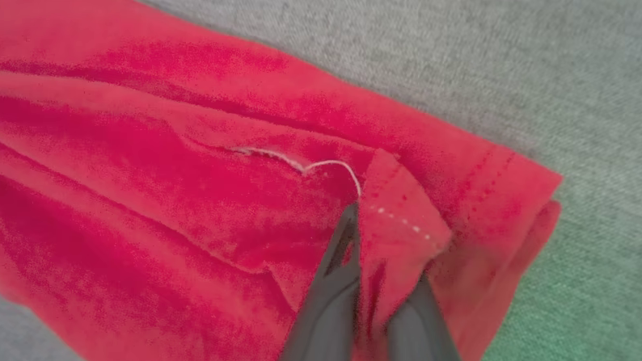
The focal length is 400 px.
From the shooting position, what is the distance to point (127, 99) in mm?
127

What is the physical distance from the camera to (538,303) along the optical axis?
0.334 feet

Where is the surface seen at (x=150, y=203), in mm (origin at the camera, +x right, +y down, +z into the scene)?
(-50, 7, 124)

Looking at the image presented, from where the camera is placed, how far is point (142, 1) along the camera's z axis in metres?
0.138

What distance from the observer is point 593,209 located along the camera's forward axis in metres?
0.099

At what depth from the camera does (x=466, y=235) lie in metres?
0.097

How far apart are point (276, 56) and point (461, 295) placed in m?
0.083

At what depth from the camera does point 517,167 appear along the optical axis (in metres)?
0.095

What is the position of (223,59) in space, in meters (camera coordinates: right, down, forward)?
(-0.029, -0.037, 0.121)

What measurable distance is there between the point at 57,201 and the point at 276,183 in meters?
0.077

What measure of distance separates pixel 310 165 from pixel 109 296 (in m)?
0.075

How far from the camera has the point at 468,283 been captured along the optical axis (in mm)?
97

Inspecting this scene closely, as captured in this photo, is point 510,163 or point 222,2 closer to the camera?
point 510,163

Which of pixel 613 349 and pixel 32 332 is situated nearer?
pixel 613 349

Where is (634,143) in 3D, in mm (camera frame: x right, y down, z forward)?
(84, -10, 97)

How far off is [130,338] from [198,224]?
4.1 cm

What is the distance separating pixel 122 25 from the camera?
13.1 centimetres

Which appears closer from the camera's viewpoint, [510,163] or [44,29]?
[510,163]

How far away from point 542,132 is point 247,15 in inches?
3.81

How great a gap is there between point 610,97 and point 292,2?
0.098 meters

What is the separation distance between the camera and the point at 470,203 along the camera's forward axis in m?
0.097
